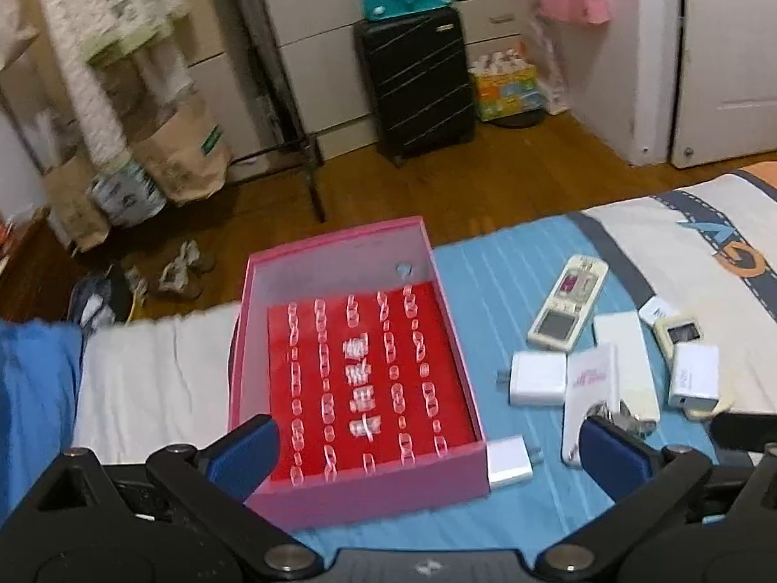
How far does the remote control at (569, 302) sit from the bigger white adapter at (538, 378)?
Roughly 120 mm

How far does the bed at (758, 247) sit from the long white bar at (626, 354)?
Roughly 302 mm

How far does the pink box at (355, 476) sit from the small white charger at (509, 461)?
Roughly 151 mm

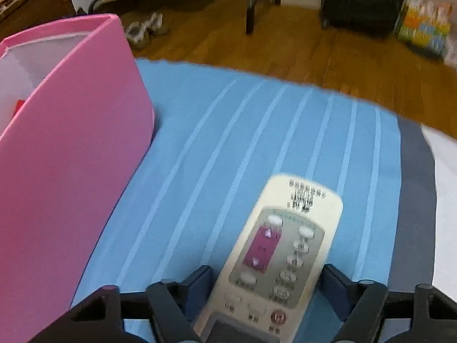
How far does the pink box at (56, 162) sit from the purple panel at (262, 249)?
Roughly 139 mm

